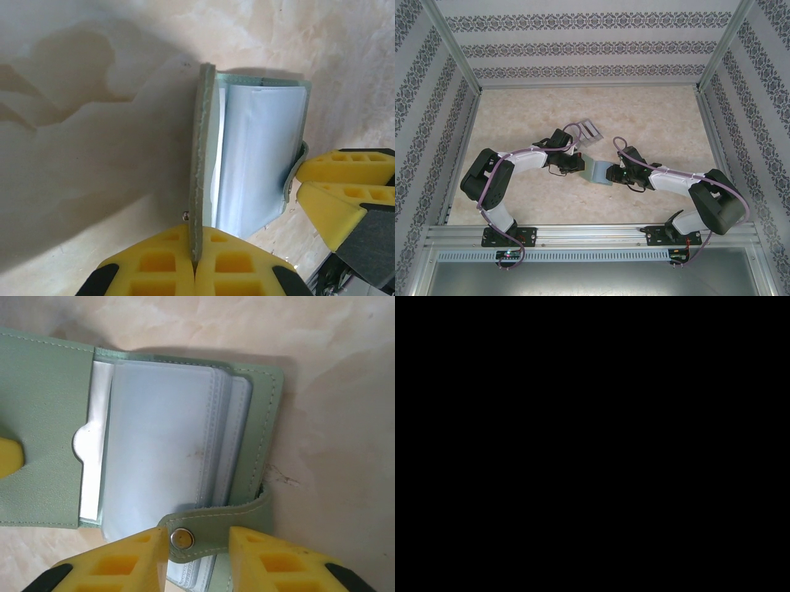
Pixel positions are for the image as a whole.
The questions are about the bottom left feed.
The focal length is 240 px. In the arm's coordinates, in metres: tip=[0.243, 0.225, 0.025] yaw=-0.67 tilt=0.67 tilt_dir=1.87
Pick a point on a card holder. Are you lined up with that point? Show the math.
Card holder: at (44, 419)
Going straight down, the gripper lands at: (199, 538)
Gap right in the image: about -0.089 m
Gap up in the image: about 0.047 m
Image right, in the arm's axes = (cos(yaw), sin(yaw)) = (cos(-0.67), sin(-0.67)) = (0.784, -0.621)
Image up, in the arm's axes = (-sin(yaw), cos(yaw)) = (0.621, 0.784)
Move = gap right * image right + gap up * image up = -0.089 * (0.784, -0.621) + 0.047 * (0.621, 0.784) = (-0.041, 0.092) m
Goal = tip + move = (0.243, 0.225) + (-0.041, 0.092) = (0.202, 0.317) m
Distance to move = sqrt((-0.041)^2 + 0.092^2) = 0.101 m
Lined up (within 0.02 m)? 0.101 >= 0.02, so no
